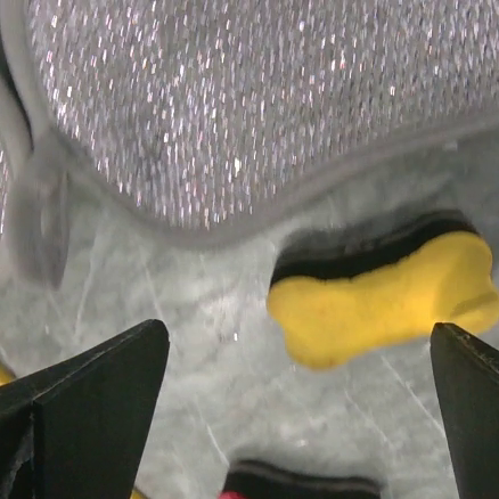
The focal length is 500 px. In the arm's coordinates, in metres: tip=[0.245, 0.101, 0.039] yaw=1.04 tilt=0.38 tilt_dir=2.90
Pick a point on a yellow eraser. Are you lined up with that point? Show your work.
Yellow eraser: pixel (361, 296)
Spot straight below the gripper: (306, 308)
Error right in the picture ≈ 0.018 m
Error up in the picture ≈ 0.006 m
Picture right, in the arm's axes = (cos(yaw), sin(yaw)) = (cos(1.04), sin(1.04)) = (0.506, 0.862)
Picture up, in the arm's axes = (-sin(yaw), cos(yaw)) = (-0.862, 0.506)
Move = error right × picture right + error up × picture up = 0.018 × (0.506, 0.862) + 0.006 × (-0.862, 0.506) = (0.004, 0.019) m
Goal = tip + move = (0.245, 0.101) + (0.004, 0.019) = (0.249, 0.120) m
Length of the move = √(0.004² + 0.019²) = 0.019 m
Lined up (within 0.02 m)? 0.019 < 0.02, so yes
